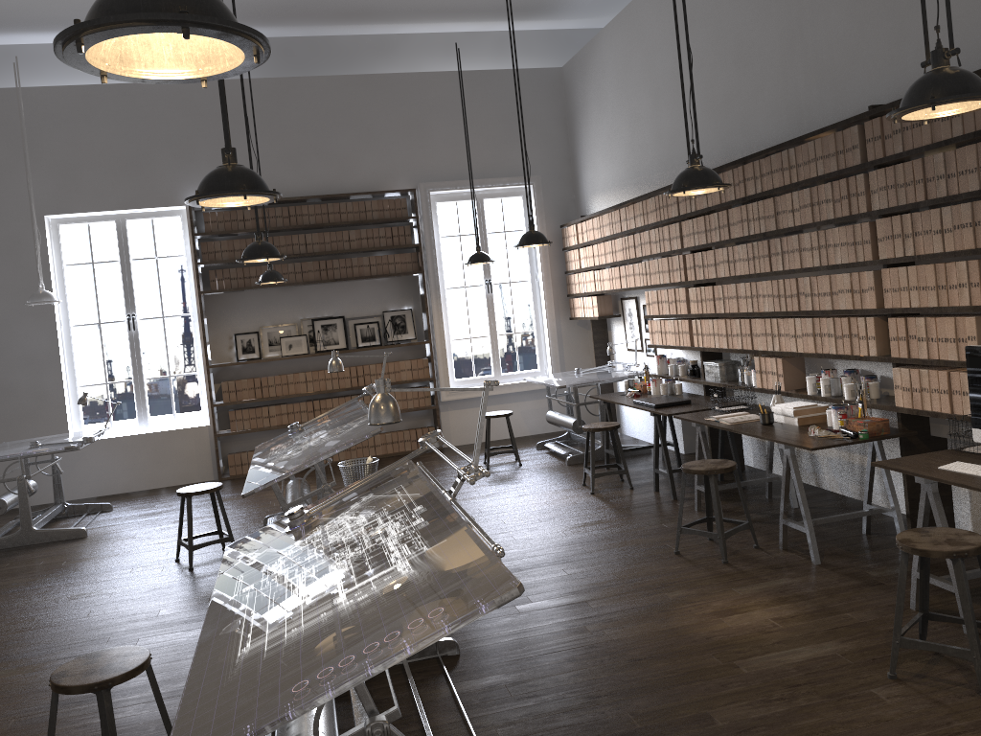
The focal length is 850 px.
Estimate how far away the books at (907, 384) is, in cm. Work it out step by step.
Opposite edges: (905, 366), (909, 408)
Real size ≈ 23.4 cm
Size in pixels = √((909 - 905)² + (408 - 366)²) = 42 px
Distance = focal length · real size / size in pixels = 850 · 23.4 / 42 = 473.6 cm
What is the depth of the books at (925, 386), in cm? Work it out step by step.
Opposite edges: (923, 368), (926, 410)
Real size ≈ 22.9 cm
Size in pixels = √((926 - 923)² + (410 - 368)²) = 42 px
Distance = focal length · real size / size in pixels = 850 · 22.9 / 42 = 463.5 cm
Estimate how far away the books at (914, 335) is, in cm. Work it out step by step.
Opposite edges: (911, 317), (911, 358)
Real size ≈ 22.6 cm
Size in pixels = 358 - 317 = 41 px
Distance = focal length · real size / size in pixels = 850 · 22.6 / 41 = 468.5 cm
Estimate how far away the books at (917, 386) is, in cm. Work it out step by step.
Opposite edges: (915, 367), (915, 409)
Real size ≈ 22.8 cm
Size in pixels = 409 - 367 = 42 px
Distance = focal length · real size / size in pixels = 850 · 22.8 / 42 = 461.4 cm
